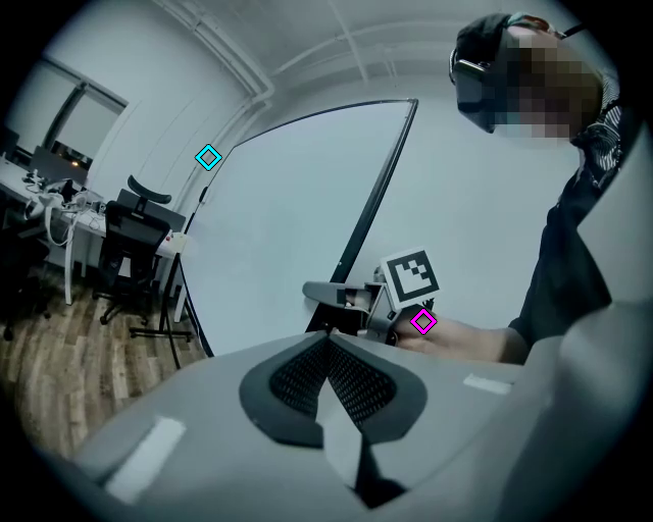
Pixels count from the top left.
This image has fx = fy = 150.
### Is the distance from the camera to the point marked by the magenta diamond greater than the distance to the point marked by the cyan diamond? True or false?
False.

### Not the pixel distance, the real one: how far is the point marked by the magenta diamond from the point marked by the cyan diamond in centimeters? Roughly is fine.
236 cm.

